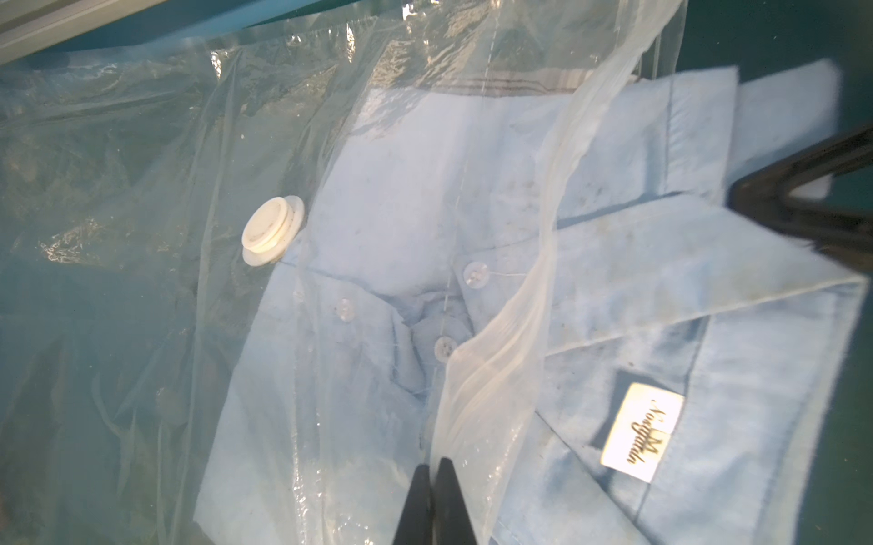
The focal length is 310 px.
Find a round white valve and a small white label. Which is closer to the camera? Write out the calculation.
Round white valve: at (271, 230), depth ≈ 22.3 cm
Small white label: at (650, 409), depth ≈ 11.6 cm
Comparison: 11.6 < 22.3
Closer to the camera: small white label
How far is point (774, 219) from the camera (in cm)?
9.8
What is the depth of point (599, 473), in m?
0.122
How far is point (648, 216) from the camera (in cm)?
12.5
